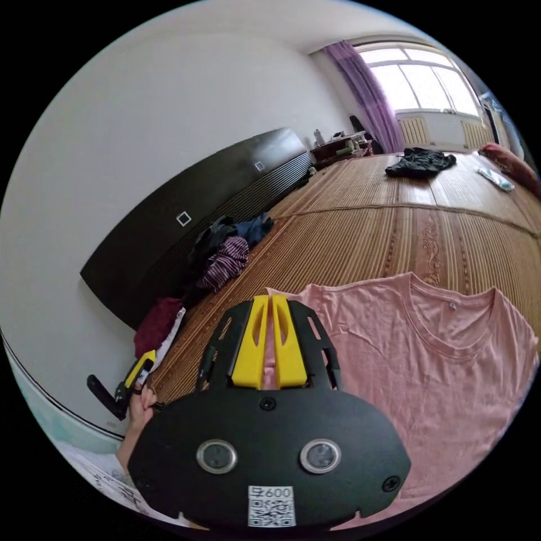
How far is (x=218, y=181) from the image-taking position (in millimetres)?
1110

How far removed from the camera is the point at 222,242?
83.0 cm

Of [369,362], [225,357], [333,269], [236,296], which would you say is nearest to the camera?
[225,357]

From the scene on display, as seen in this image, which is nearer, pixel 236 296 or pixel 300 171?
pixel 236 296

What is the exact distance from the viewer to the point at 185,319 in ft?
2.44

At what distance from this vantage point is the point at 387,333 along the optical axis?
0.847 ft

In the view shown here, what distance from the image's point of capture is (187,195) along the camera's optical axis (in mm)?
1008

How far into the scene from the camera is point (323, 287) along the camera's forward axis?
0.42 meters

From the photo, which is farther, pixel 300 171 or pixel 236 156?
pixel 300 171

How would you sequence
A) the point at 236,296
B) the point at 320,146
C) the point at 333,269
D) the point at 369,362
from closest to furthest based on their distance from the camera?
the point at 369,362
the point at 333,269
the point at 236,296
the point at 320,146

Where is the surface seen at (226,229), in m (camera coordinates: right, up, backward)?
(-0.259, 0.289, -0.914)

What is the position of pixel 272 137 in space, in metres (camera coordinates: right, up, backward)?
(0.035, 1.477, -1.296)

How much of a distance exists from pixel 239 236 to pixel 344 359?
0.88m

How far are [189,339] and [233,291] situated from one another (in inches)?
11.20

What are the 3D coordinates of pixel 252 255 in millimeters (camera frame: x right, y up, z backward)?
(-83, 115, -801)

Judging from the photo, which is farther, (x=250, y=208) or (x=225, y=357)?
(x=250, y=208)

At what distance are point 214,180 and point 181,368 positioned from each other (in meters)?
1.27

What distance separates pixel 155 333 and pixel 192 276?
1.326ft

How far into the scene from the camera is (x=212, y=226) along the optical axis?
793mm

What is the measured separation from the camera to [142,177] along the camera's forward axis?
2.662 feet

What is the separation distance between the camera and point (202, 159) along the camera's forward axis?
40.35 inches

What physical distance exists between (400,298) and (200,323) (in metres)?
0.70

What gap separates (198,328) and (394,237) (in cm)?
80.4
